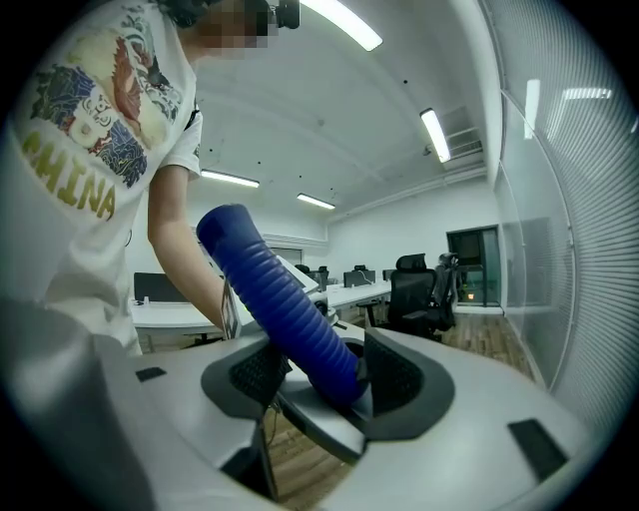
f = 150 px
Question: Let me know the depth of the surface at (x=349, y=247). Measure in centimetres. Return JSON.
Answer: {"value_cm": 492.7}

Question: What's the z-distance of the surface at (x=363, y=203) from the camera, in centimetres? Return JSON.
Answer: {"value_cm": 446.2}

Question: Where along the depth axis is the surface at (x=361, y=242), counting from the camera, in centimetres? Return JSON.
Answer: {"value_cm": 457.3}

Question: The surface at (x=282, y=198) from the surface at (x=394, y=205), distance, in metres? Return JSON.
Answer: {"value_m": 3.410}

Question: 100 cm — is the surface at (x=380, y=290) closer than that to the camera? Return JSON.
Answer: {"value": false}

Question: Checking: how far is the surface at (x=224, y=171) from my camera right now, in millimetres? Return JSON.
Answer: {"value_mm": 3055}

